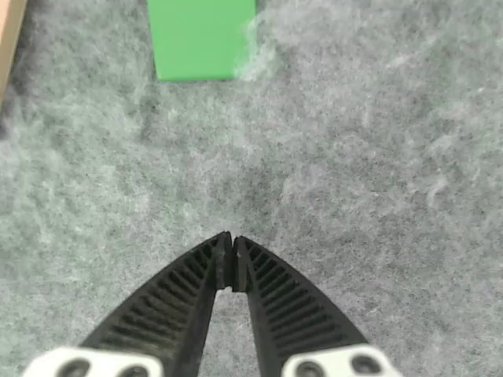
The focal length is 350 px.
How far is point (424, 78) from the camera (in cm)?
13.8
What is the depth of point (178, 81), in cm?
12.8
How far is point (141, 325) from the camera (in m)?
0.083
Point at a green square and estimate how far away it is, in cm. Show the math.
Pixel: (203, 40)
Edge pixels: (152, 40), (253, 40)
Apparent size = 253 − 152 = 101 px
True size ≈ 3.3 cm
Depth = focal length × true size ÷ apparent size = 350 × 3.3 ÷ 101 = 11.4 cm
